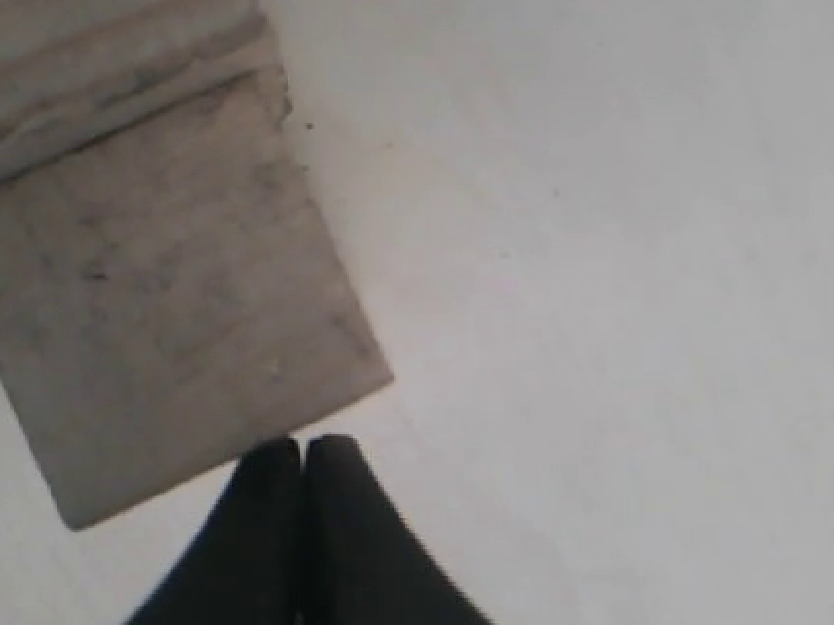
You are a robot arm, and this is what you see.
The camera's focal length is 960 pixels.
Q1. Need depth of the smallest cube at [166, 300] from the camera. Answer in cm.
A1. 10.0

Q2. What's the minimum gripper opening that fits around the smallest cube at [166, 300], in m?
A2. 0.037

